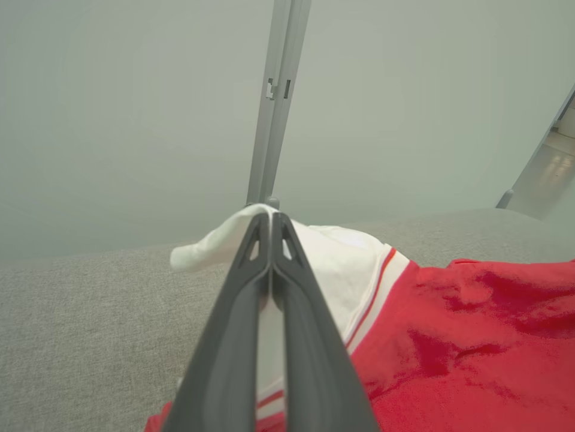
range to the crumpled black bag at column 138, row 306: Not visible.
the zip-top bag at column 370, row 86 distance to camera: Not in this picture.
depth of the wall at column 58, row 120: 40.8 centimeters.
